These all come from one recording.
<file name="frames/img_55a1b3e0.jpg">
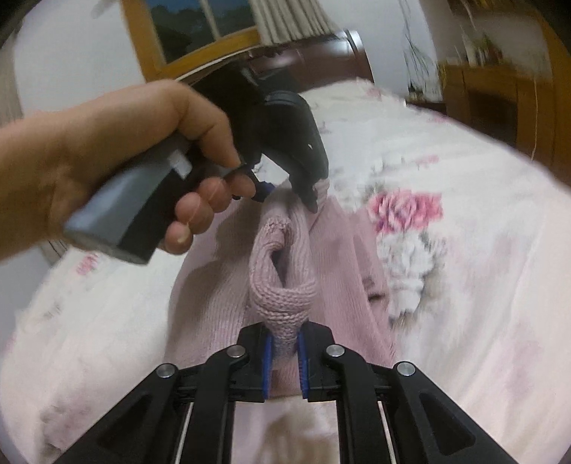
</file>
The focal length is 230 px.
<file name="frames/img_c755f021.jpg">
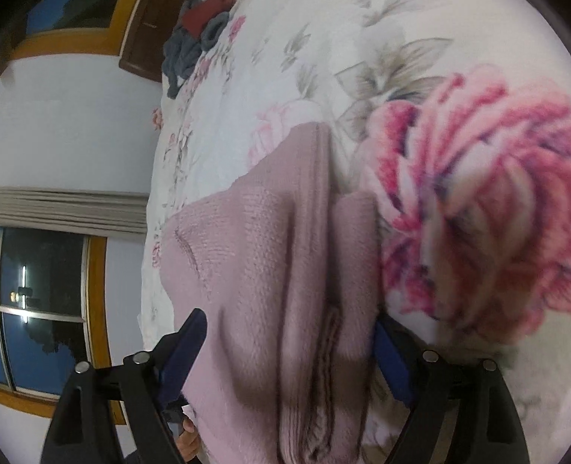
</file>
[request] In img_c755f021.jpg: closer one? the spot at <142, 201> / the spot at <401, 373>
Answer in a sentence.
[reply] The spot at <401, 373> is nearer the lens.
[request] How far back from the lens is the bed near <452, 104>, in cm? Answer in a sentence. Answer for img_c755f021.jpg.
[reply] Its depth is about 5.5 cm.
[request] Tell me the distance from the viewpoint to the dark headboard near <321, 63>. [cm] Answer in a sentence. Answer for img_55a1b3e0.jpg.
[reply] It's about 131.6 cm away.
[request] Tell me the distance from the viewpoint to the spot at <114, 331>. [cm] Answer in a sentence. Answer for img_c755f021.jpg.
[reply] Its depth is about 117.7 cm.
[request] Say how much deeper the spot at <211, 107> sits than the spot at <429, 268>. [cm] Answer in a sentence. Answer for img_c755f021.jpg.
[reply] It's 32.7 cm farther away.
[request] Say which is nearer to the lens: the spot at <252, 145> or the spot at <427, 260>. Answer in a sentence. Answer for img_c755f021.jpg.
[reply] That would be the spot at <427, 260>.
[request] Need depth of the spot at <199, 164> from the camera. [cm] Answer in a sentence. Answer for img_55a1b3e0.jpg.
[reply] It's about 12.4 cm away.
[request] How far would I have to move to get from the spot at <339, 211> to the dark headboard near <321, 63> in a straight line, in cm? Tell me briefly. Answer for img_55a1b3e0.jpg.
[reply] approx 156.0 cm
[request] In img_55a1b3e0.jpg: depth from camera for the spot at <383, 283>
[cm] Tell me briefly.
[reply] 20.5 cm from the camera.
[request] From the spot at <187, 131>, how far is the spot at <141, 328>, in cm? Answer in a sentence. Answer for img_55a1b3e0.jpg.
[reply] They're about 29.8 cm apart.
